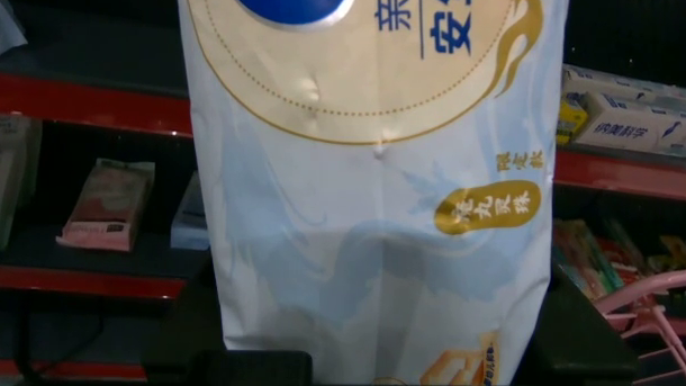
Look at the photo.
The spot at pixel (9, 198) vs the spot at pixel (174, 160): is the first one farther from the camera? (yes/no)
no

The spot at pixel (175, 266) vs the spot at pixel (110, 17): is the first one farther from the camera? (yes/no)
yes

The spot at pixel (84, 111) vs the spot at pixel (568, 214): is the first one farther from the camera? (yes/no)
no

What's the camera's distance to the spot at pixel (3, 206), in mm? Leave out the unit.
633

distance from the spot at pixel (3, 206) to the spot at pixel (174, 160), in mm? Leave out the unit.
301

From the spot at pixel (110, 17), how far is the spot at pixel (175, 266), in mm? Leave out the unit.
438

